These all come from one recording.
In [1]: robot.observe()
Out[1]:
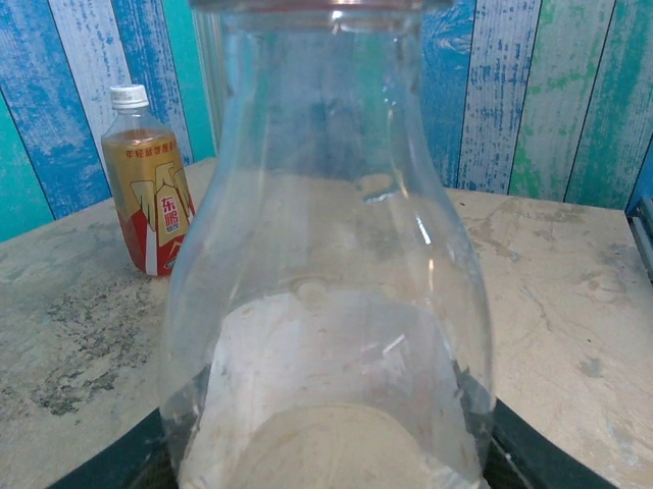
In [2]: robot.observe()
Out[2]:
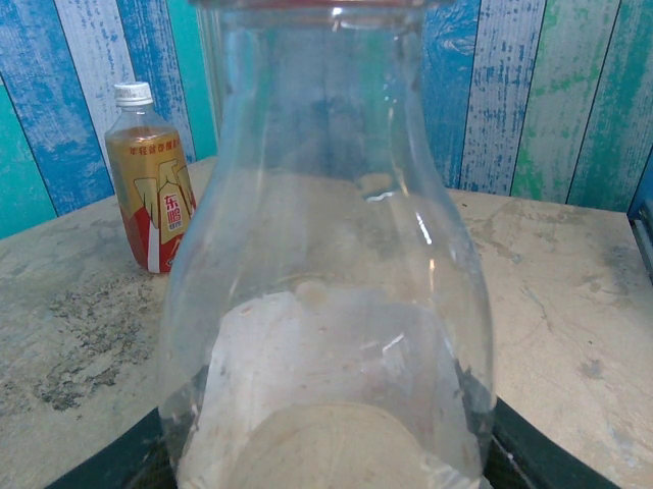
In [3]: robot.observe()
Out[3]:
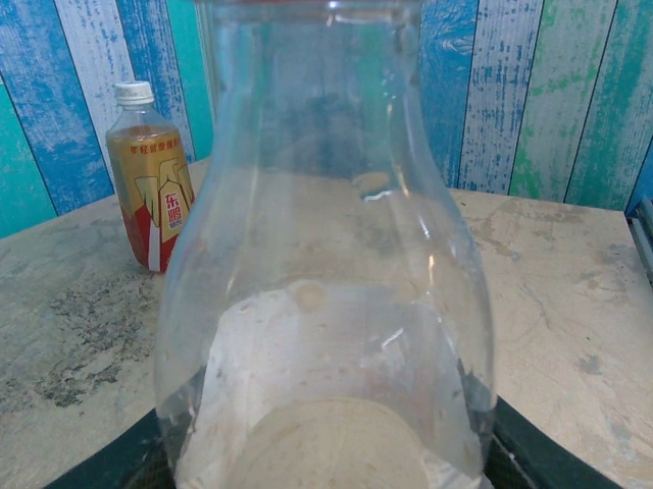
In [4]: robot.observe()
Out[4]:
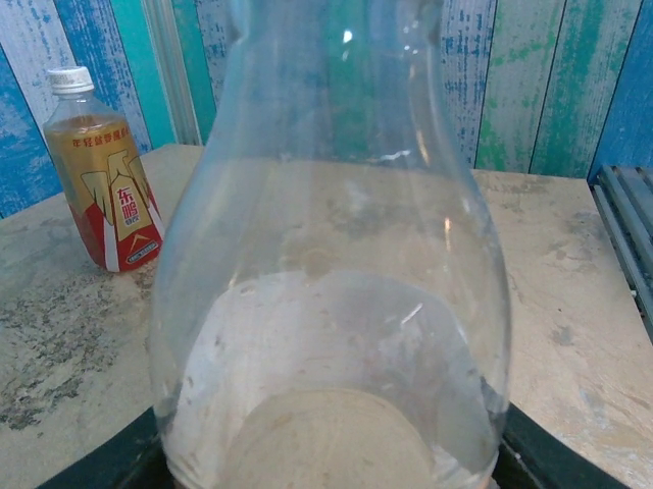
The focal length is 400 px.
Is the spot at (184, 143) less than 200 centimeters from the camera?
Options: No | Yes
Yes
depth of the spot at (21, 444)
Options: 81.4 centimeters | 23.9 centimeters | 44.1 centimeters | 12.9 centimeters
23.9 centimeters
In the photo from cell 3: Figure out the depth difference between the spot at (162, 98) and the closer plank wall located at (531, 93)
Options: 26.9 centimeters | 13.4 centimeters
13.4 centimeters
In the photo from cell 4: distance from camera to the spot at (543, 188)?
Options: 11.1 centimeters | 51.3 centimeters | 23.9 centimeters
51.3 centimeters
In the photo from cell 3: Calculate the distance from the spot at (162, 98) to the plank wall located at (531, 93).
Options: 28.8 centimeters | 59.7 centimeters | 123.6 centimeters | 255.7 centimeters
59.7 centimeters
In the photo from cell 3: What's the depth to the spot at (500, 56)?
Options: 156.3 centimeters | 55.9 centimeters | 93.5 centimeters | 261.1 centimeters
55.9 centimeters
